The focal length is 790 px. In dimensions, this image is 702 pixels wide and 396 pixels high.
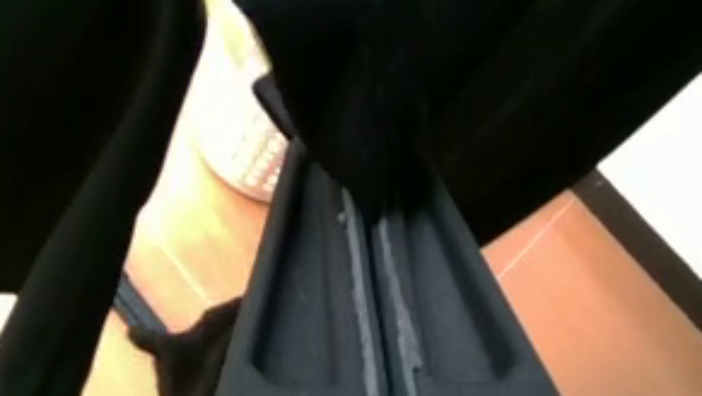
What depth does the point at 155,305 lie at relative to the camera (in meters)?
1.225

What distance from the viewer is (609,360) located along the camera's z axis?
1.563 meters

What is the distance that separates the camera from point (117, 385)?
1.133 meters

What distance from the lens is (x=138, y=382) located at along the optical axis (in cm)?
114.8

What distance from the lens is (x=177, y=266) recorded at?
1273 mm

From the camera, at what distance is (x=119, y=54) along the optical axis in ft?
0.798

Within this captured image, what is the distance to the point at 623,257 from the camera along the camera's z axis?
1721mm

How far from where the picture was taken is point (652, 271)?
5.633 feet
